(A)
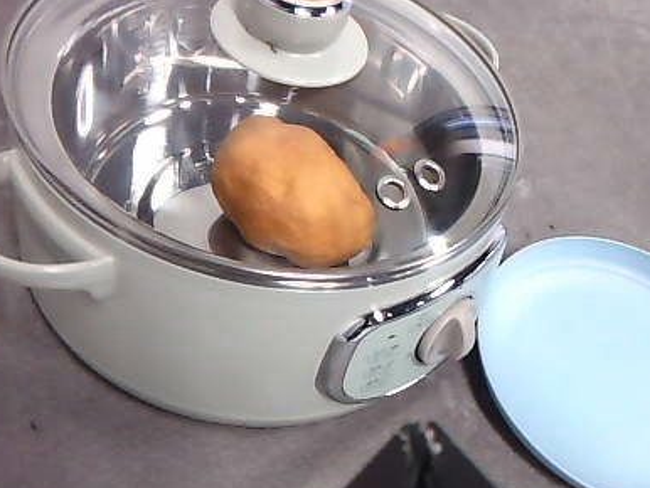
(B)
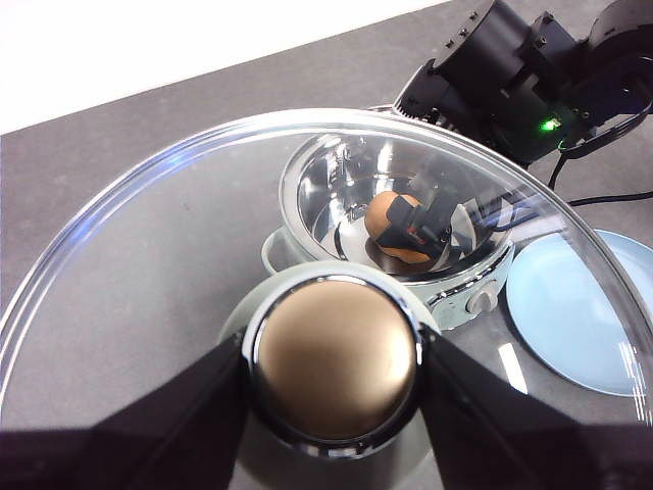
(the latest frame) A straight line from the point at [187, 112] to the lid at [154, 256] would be 29.5 centimeters long.
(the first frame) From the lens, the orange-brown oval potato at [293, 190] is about 38.5 centimeters away.
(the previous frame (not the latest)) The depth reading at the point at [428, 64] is 44.0 centimeters.
